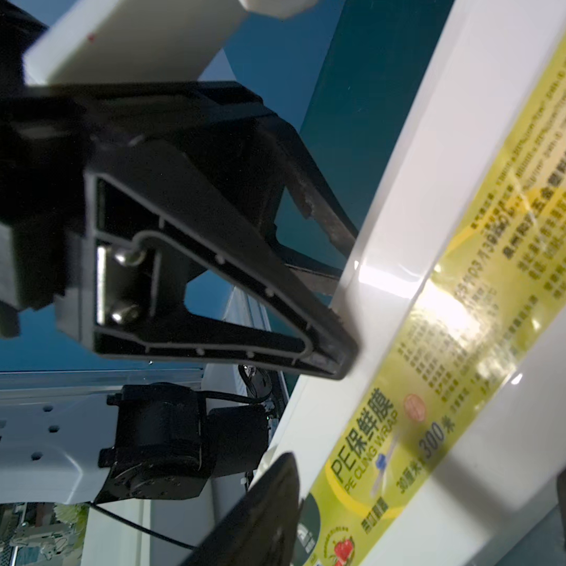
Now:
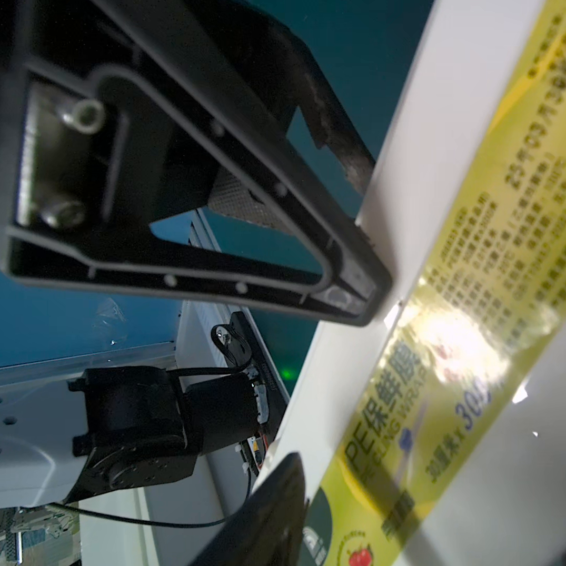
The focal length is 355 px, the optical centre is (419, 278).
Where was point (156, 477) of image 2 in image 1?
[168, 493]
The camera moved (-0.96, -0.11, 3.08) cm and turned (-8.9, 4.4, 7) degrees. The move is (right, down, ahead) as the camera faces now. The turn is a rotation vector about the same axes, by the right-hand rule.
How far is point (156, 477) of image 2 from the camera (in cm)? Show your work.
In image 1: (168, 493)
Lens distortion: small, but non-square pixels can throw off triangulation
Depth ≈ 31.3 cm
